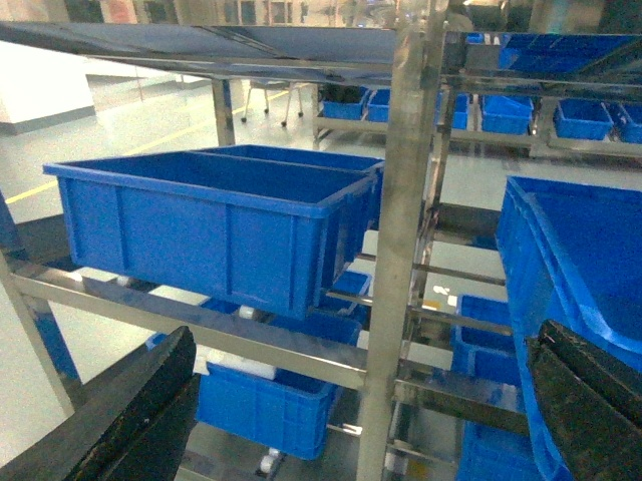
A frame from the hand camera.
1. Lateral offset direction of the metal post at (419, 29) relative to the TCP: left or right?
Right.
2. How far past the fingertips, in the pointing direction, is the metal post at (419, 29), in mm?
~278 mm.
